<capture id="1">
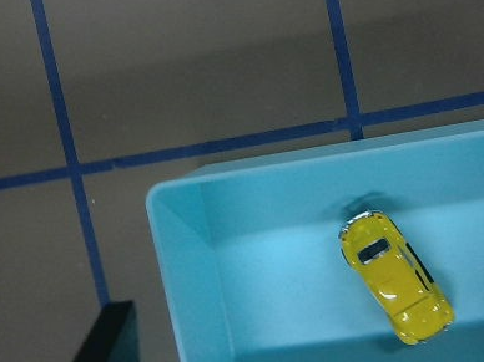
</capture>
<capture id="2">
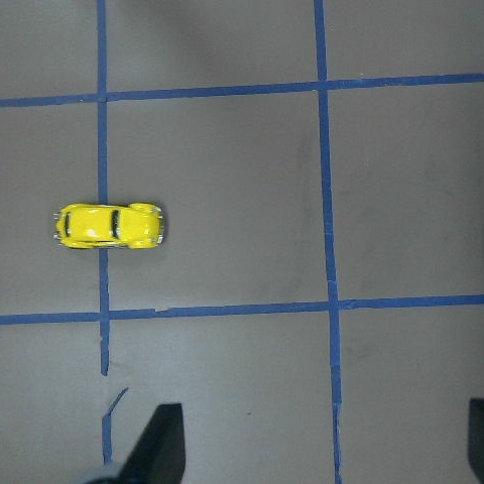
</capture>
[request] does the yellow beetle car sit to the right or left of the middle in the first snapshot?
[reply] Right
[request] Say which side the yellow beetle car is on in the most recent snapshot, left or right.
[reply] Left
